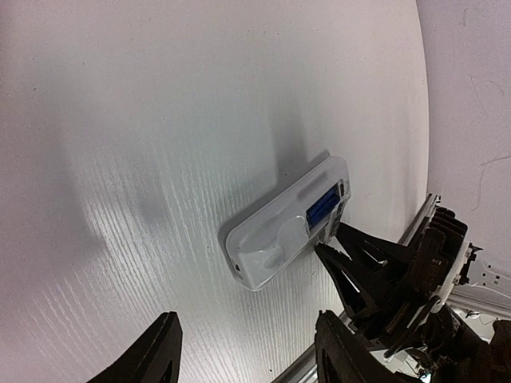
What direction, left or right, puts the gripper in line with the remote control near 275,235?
right

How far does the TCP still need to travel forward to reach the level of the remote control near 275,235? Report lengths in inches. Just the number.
3.1

